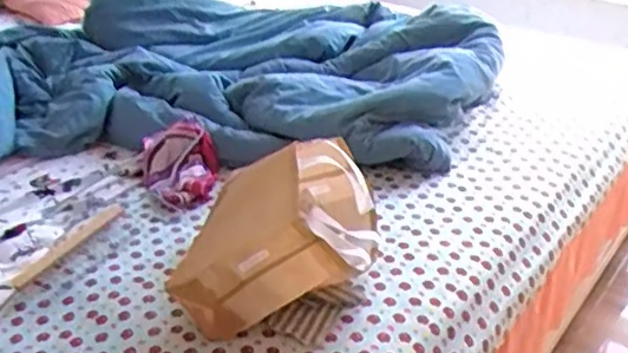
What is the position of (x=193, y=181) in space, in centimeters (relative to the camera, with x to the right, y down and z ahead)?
(-24.8, 1.0, 147.2)

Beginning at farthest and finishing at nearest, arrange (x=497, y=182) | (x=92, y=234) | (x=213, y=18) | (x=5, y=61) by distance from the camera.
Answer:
(x=213, y=18), (x=5, y=61), (x=497, y=182), (x=92, y=234)

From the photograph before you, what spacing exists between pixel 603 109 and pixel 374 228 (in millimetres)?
818

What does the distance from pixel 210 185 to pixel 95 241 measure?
260 millimetres

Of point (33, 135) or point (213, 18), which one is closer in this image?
point (33, 135)

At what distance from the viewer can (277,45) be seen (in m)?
1.871

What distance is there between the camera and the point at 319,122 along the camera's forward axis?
60.19 inches

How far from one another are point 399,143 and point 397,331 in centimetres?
51.8

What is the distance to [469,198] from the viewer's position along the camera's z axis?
57.41 inches

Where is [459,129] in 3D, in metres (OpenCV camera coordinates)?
(0.338, -0.110, 1.666)

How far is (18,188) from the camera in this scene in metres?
1.470

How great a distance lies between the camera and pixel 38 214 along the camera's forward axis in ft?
4.557

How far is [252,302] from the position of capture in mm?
1067

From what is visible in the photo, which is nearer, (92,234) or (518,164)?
(92,234)

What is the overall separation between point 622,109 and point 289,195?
3.794 ft

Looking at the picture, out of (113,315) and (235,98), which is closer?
(113,315)

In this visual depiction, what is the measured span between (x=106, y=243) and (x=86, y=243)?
35 millimetres

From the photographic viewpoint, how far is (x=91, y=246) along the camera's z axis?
50.75 inches

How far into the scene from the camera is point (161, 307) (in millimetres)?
1163

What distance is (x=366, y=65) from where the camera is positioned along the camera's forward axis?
1890 millimetres

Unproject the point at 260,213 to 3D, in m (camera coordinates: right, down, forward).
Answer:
(-0.079, 0.054, 1.052)

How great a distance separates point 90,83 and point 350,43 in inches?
26.42

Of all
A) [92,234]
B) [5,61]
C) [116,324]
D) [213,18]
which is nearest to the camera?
[116,324]
